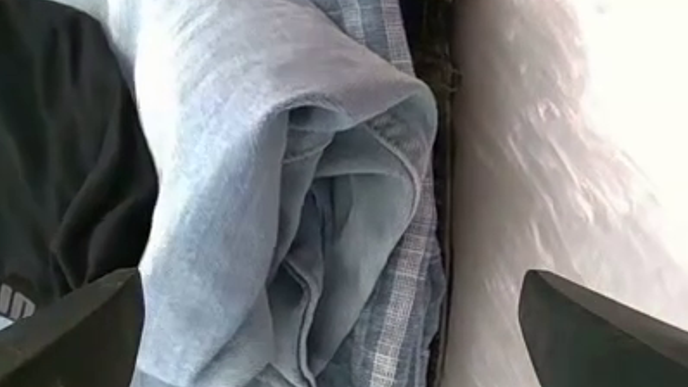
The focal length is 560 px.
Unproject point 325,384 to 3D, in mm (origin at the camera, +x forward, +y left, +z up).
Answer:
(212, 7, -73)

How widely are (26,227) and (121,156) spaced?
0.090 meters

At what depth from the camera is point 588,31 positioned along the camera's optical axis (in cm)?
21.6

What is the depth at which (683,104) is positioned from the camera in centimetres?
19.1

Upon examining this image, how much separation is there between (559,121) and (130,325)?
179 mm

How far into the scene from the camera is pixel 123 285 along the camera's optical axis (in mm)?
90

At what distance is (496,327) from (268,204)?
113mm

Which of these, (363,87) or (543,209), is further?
(543,209)

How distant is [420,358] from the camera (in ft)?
0.695

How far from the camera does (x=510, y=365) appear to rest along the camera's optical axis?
0.718 feet

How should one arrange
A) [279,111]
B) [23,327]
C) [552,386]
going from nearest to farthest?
[23,327] < [552,386] < [279,111]

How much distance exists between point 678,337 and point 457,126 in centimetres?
17.5

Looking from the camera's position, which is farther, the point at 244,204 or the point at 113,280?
the point at 244,204

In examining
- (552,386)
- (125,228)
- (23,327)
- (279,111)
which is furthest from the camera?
(125,228)

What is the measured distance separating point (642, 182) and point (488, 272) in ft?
0.209

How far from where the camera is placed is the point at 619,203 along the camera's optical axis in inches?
7.90

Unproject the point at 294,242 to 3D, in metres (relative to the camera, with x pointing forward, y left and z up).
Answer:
(0.192, 0.017, -0.017)

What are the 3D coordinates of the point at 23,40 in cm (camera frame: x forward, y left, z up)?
(25.2, 15.4, 7.4)

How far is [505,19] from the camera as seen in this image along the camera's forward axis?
241 millimetres

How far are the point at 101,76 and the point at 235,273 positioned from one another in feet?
0.391

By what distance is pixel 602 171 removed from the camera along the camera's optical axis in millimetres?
206

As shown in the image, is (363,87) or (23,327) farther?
(363,87)

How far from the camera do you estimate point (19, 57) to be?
9.95 inches
